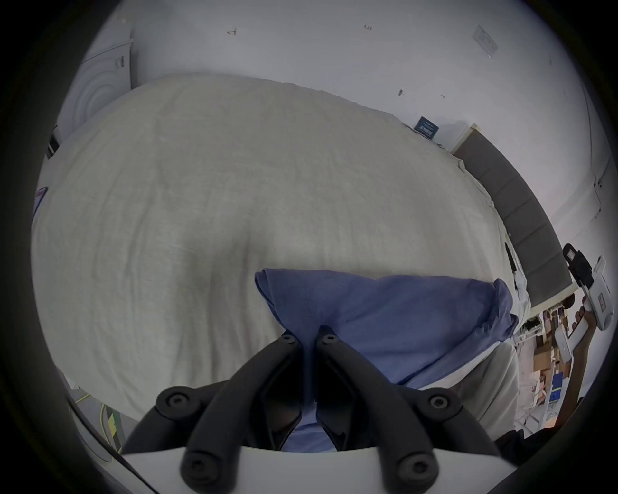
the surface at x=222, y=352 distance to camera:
14 centimeters
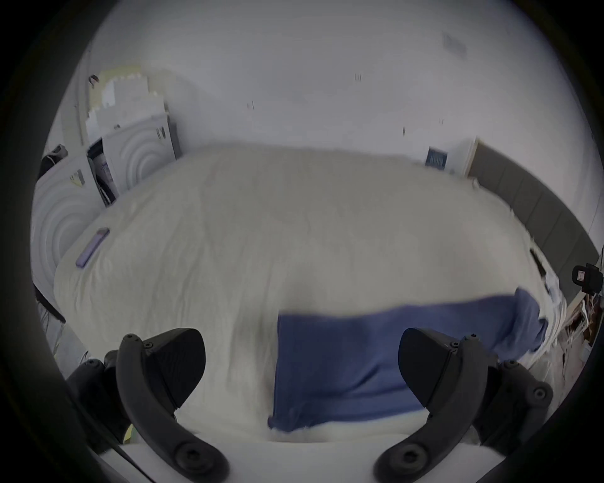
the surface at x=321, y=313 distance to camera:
25 centimeters
